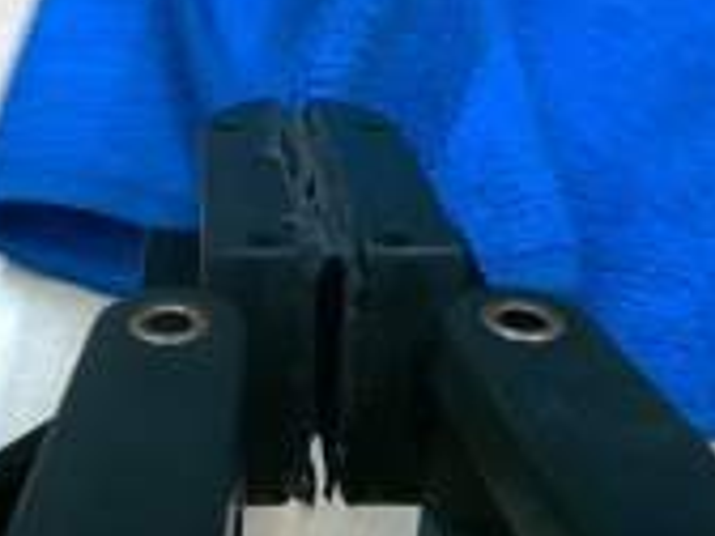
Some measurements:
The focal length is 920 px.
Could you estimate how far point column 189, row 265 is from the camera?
95 millimeters.
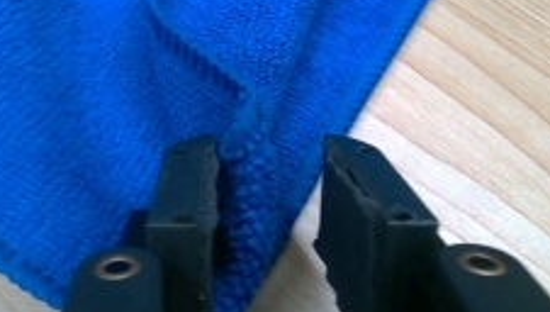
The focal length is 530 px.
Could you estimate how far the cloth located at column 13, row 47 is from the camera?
103 millimeters.
